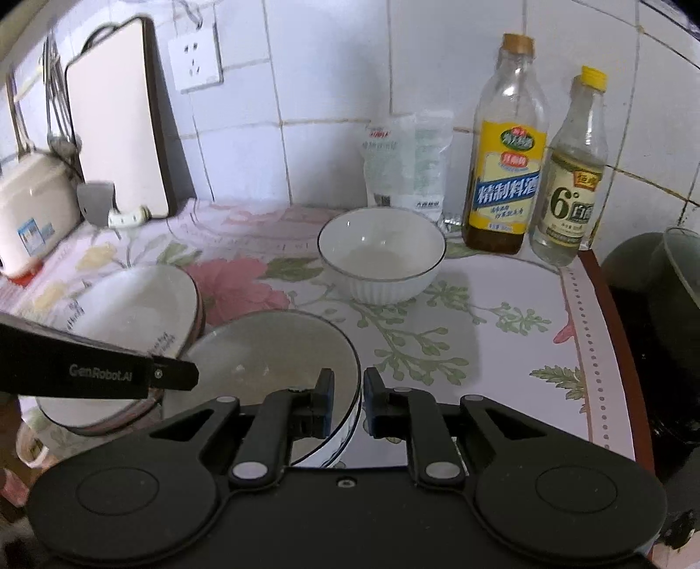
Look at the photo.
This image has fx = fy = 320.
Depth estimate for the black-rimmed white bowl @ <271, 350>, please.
7 in
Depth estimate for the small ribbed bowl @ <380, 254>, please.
13 in
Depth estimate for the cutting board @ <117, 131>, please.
16 in
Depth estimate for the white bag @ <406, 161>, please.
14 in
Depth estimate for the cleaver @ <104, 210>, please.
20 in
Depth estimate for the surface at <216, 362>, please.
7 in
